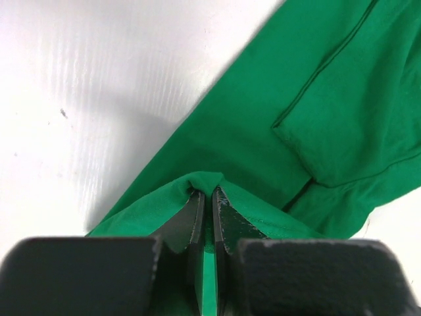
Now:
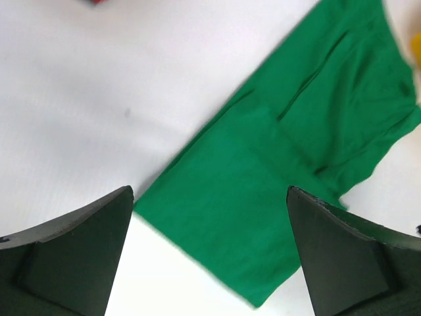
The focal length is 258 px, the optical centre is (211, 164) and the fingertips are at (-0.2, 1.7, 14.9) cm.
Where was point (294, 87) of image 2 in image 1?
[310, 65]
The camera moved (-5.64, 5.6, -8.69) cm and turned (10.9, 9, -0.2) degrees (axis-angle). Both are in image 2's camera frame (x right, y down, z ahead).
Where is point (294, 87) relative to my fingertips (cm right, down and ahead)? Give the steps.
Same point in image 1: (310, 65)
Lens distortion: small
With the camera's turn undone = (310, 65) rotated by (-10.9, -9, 0.2) degrees = (262, 121)
Disparity in y = 121 - 87 = 34 px
Pixels from centre = 121 - 164 = -43 px
Depth = (focal length * move down - pixels from centre * move ahead) / disparity = (258 * 5.6 - (-43) * (-8.69)) / 34 = (1444.8 - 373.67) / 34 = 1071.13 / 34 = 31.5 cm
Right of the camera = (x - centre x) * depth / focal length = (294 - 211) * 31.5 / 258 = 10.1 cm
Down from the camera = (y - centre y) * depth / focal length = (87 - 164) * 31.5 / 258 = -9.4 cm
From the fingertips = (right, down, depth) - fingertips = (10.1, -9.4, 31.5) - (-0.2, 1.7, 14.9) = (10.3, -11.1, 16.6) cm
If I closed now, would that point be between the fingertips? no
